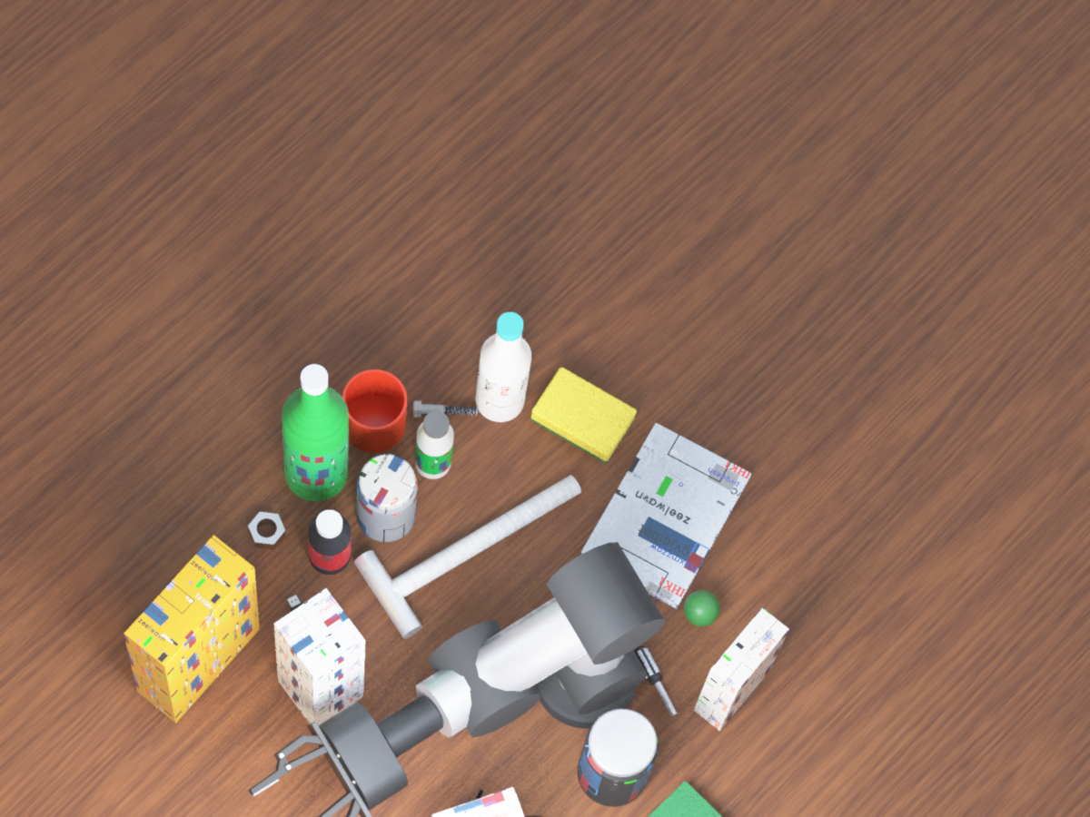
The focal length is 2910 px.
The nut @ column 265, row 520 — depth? 3.46 m
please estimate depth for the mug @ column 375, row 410 3.53 m
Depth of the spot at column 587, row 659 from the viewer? 3.24 m
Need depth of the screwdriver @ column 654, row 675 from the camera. 3.42 m
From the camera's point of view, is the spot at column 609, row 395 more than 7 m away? No
